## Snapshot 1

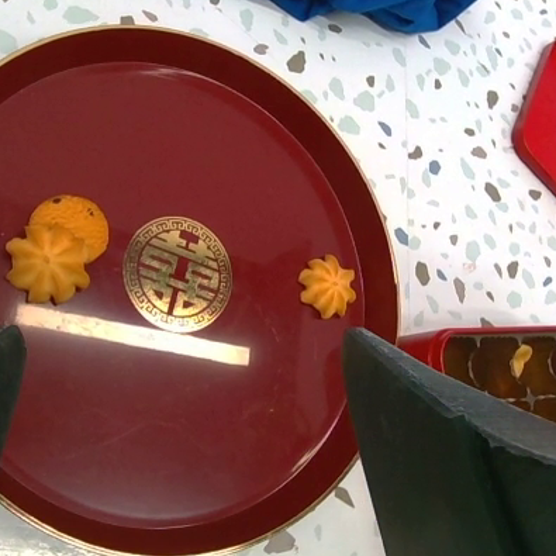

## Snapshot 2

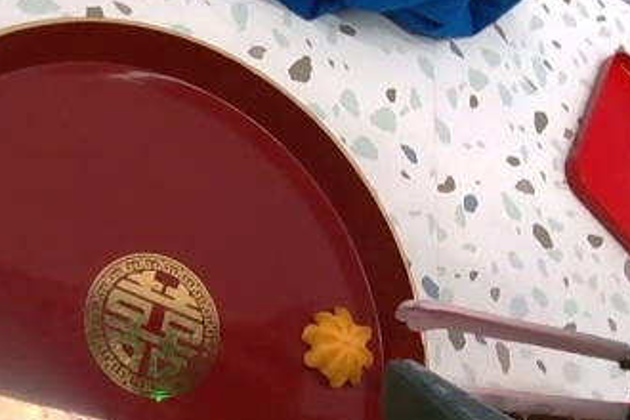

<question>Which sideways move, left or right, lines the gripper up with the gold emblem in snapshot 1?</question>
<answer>left</answer>
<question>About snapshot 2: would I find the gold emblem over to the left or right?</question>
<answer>left</answer>
